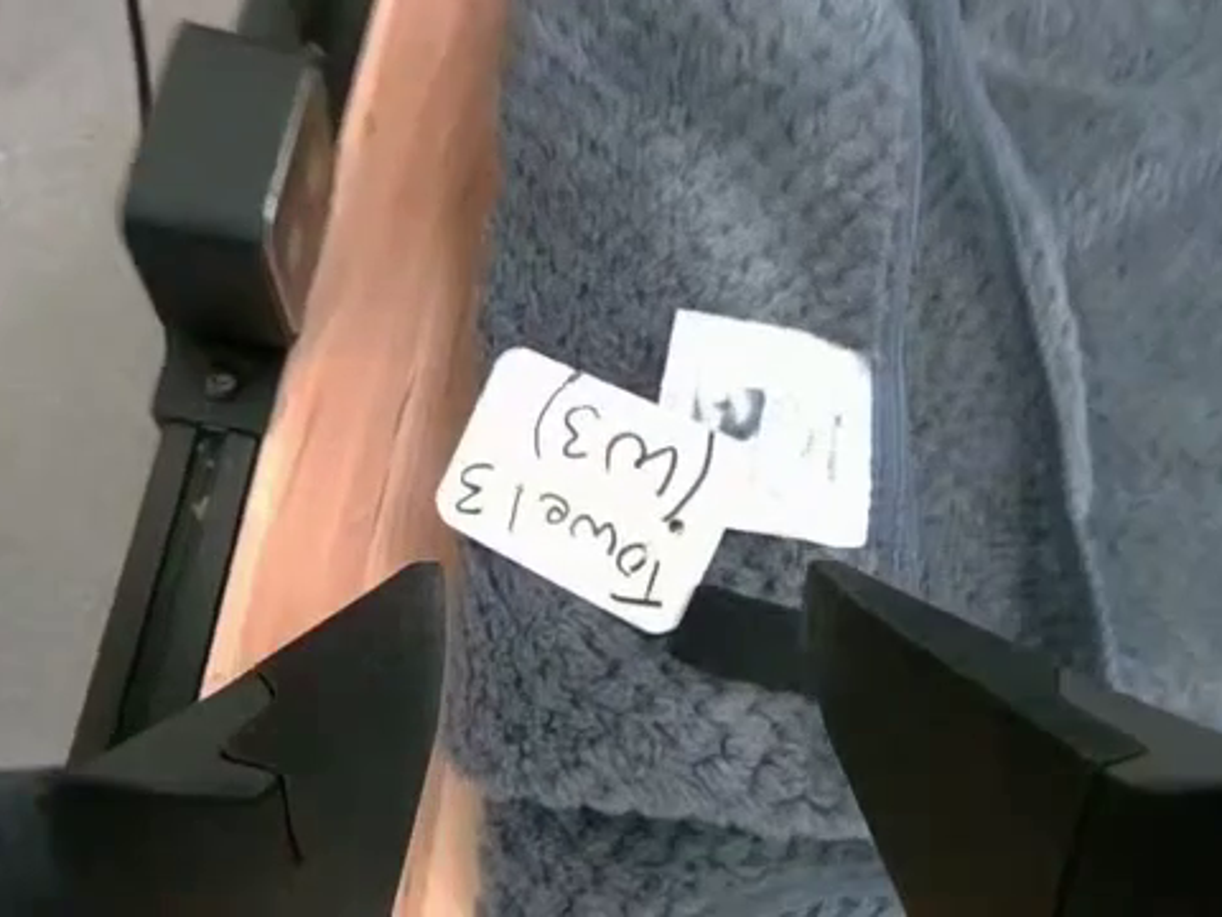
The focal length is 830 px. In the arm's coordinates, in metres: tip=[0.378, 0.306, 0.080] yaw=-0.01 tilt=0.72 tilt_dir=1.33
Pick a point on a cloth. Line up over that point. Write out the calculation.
Cloth: at (1034, 192)
Where the gripper would land: (542, 663)
Offset right in the image ~ 0.138 m
Offset up in the image ~ 0.133 m
Image right, in the arm's axes = (cos(yaw), sin(yaw)) = (cos(-0.01), sin(-0.01)) = (1.000, -0.010)
Image up, in the arm's axes = (-sin(yaw), cos(yaw)) = (0.010, 1.000)
Move = offset right * image right + offset up * image up = 0.138 * (1.000, -0.010) + 0.133 * (0.010, 1.000) = (0.139, 0.132) m
Target = tip + move = (0.378, 0.306) + (0.139, 0.132) = (0.517, 0.438) m
Distance to move = sqrt(0.139**2 + 0.132**2) = 0.192 m
Lined up before the move (within 0.02 m)? 0.192 >= 0.02, so no
